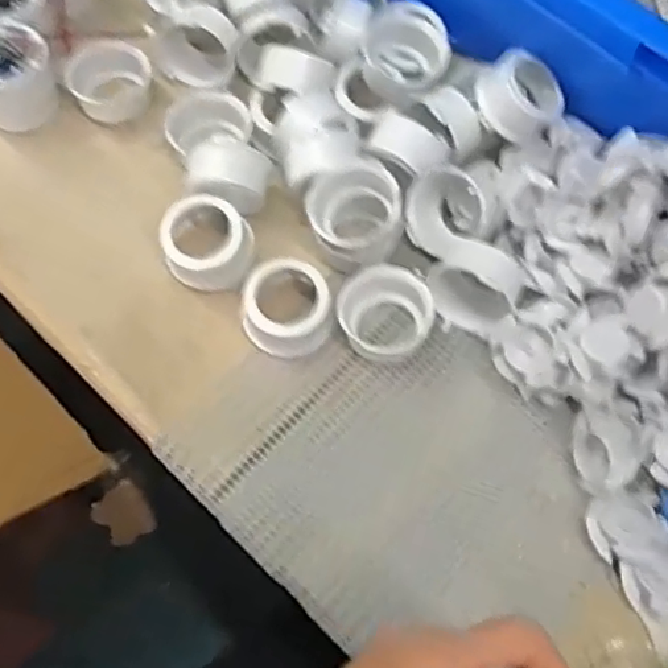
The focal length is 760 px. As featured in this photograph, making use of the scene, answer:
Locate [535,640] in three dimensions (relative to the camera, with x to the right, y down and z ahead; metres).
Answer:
(0.074, 0.112, 0.278)

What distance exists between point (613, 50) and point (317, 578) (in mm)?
338

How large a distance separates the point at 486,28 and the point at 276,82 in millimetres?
149

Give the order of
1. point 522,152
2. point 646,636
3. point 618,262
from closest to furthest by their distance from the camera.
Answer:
1. point 646,636
2. point 618,262
3. point 522,152

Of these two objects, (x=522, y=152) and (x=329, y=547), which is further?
(x=522, y=152)

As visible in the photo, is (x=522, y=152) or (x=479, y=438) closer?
(x=479, y=438)

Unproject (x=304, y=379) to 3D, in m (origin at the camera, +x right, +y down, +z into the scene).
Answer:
(-0.017, 0.026, 0.436)

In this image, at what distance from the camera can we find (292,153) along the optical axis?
45.1 centimetres

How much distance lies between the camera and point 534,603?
395mm

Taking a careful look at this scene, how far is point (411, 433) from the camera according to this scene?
1.383 ft

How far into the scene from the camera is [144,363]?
1.456 feet

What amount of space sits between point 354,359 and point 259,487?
0.091 metres

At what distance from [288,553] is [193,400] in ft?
0.335

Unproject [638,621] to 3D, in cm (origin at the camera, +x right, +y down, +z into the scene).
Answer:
(15.3, 14.4, 37.9)

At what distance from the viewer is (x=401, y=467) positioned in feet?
1.359

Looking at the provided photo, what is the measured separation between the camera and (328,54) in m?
0.495

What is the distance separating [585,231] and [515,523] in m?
0.168

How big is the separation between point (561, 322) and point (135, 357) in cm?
24.5

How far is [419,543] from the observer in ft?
1.329

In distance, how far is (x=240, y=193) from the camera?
46.4 centimetres

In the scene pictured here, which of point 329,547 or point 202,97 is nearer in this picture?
point 329,547

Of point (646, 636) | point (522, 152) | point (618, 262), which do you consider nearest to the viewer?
point (646, 636)

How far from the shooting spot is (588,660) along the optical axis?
382 millimetres
